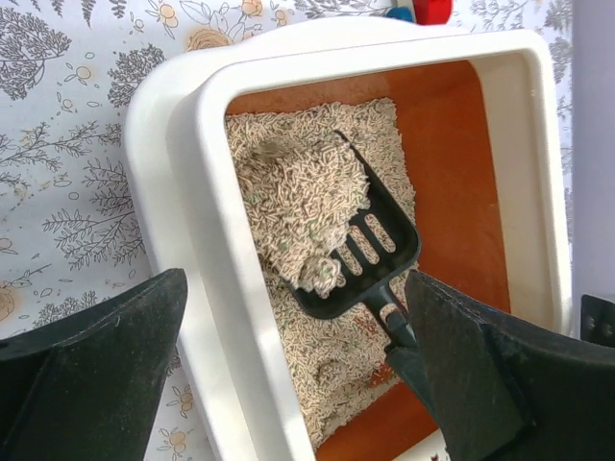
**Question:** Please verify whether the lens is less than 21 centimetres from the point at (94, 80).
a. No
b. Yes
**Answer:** a.

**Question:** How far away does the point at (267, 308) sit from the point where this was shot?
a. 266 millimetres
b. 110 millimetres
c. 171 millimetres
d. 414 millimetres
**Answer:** c.

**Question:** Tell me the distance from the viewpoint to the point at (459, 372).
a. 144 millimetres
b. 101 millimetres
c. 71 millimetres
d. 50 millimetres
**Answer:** b.

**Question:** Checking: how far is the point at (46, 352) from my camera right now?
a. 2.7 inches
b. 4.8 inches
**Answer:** a.

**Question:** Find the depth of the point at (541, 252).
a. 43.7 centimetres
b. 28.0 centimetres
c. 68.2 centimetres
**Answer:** b.

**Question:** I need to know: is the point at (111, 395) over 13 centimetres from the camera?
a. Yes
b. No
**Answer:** b.

